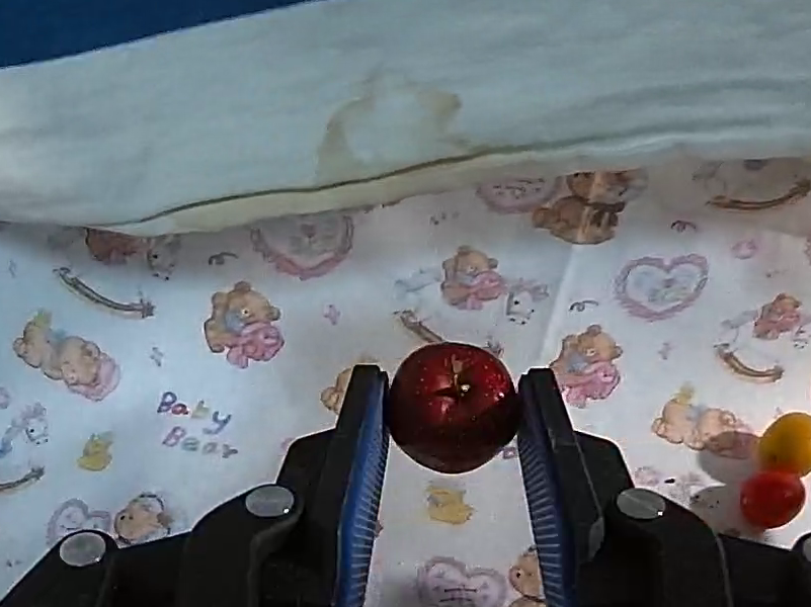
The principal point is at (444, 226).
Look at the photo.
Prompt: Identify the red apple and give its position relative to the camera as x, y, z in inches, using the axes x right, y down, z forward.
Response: (0.0, 1.3, 4.4)

